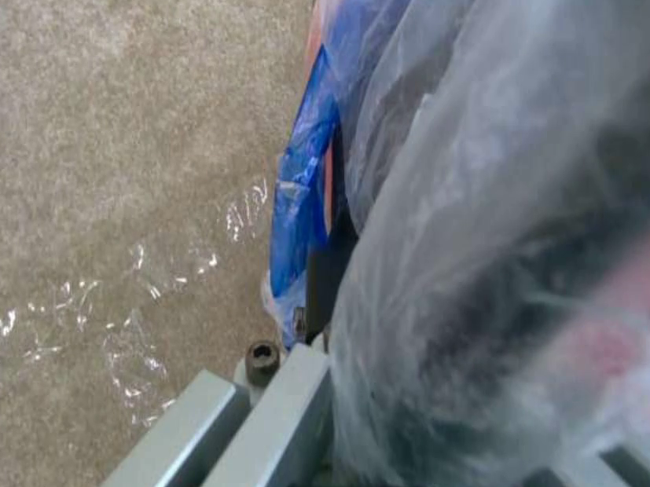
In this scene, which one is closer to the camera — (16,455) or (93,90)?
(16,455)

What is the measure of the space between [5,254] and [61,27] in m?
0.173

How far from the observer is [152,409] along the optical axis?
0.318m

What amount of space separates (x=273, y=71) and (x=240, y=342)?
20.4 cm

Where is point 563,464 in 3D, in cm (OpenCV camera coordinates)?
(3.8, 2.7, 6.2)

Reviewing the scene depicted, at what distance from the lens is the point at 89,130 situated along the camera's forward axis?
0.352 meters

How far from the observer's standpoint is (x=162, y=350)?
0.327m

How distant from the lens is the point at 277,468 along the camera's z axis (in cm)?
6.5

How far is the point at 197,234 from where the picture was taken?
348 millimetres

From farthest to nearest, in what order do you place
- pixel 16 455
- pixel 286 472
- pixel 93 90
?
pixel 93 90
pixel 16 455
pixel 286 472

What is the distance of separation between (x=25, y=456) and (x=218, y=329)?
0.545ft

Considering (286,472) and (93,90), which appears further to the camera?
(93,90)

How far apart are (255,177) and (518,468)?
0.325m

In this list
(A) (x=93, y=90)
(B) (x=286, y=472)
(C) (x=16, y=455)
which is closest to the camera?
(B) (x=286, y=472)

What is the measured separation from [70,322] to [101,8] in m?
0.235

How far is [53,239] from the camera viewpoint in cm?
33.2

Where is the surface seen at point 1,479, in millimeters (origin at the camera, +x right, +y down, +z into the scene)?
(-256, 140, 297)

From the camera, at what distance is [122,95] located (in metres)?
0.362

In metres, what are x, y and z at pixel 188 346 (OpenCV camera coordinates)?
(-0.119, 0.067, 0.330)

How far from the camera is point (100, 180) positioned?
345 mm

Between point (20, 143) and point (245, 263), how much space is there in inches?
8.78

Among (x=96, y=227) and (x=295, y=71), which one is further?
(x=295, y=71)

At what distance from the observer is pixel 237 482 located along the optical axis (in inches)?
2.41
